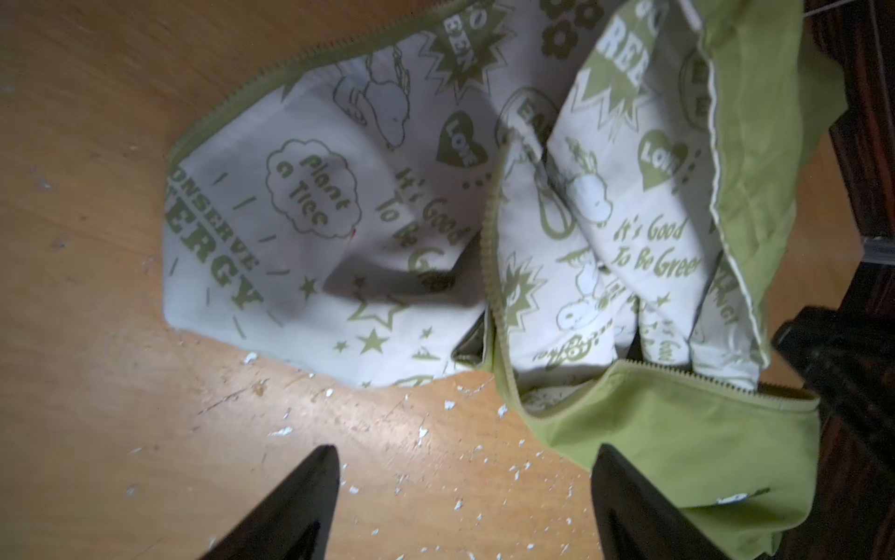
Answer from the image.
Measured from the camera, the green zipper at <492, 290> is 12.6cm away.
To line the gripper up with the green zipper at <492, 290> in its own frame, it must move 2.9cm up.
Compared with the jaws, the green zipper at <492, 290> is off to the right.
